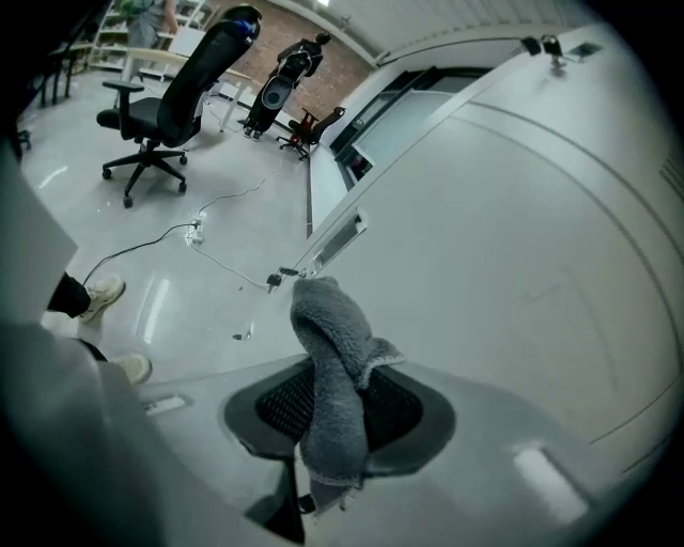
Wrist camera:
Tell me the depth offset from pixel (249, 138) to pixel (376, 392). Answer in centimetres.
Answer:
-156.4
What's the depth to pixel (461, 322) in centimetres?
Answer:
6.9
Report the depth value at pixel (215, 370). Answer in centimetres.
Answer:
49.8
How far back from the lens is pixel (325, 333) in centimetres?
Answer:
8.6
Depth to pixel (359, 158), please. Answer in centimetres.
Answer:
221.5
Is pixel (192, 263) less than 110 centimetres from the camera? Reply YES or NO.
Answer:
YES.
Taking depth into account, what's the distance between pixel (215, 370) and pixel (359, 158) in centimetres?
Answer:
290.7
